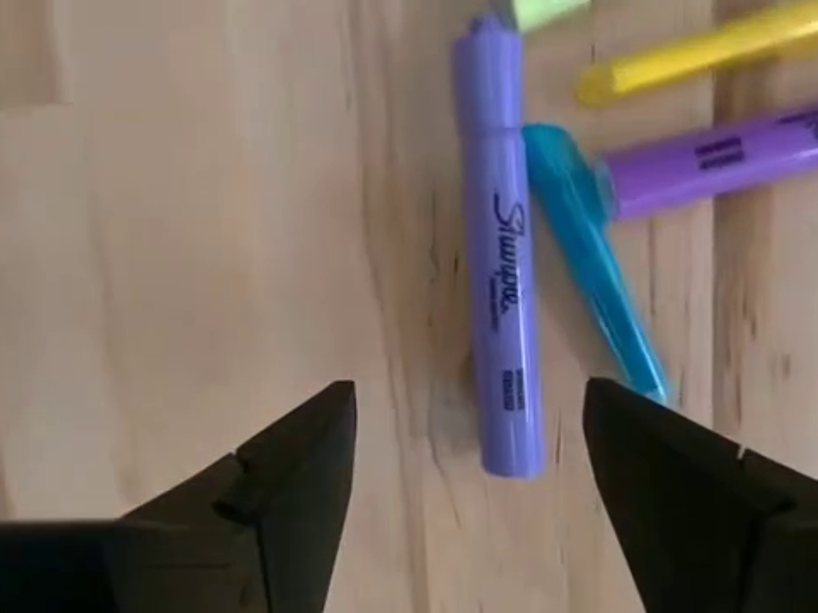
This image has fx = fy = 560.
Input: How far are the gripper fingertips from the purple marker at pixel x=488, y=51? No need to be exact. Answer in a sentence.
Output: The gap from the gripper tips to the purple marker at pixel x=488, y=51 is around 0.09 m.
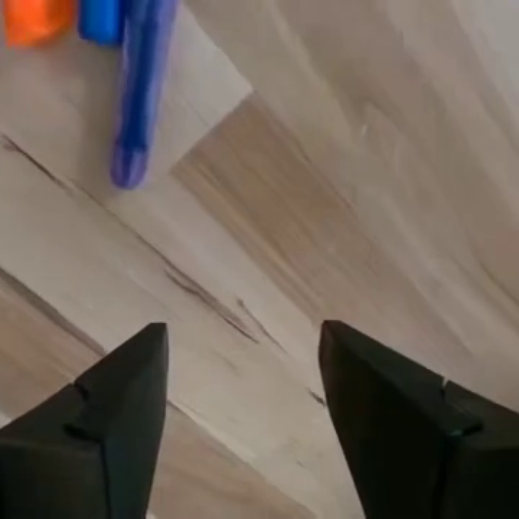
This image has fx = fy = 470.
Input: How far are the gripper fingertips from the orange marker? No need to be exact. Answer in a sentence.
Output: The gap from the gripper tips to the orange marker is around 0.09 m.
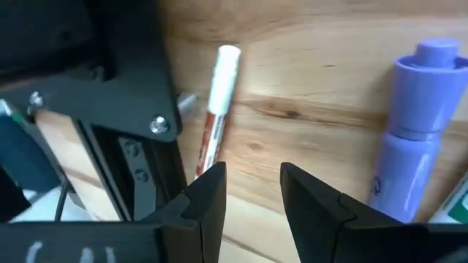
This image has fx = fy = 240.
Input: How far are the gripper fingertips from the white cap? No need to be exact. Answer in a sentence.
Output: The gap from the gripper tips to the white cap is around 0.05 m.
